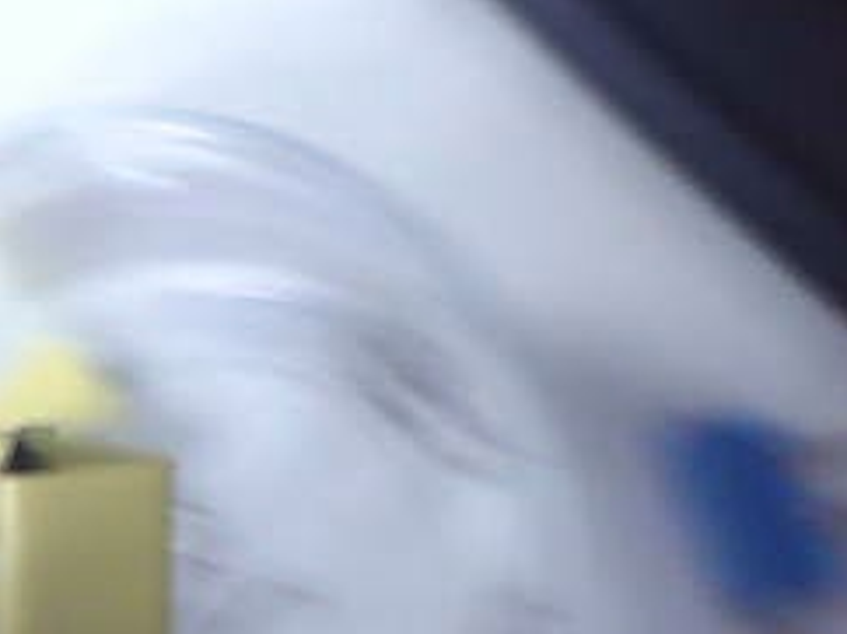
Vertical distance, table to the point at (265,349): 0 cm
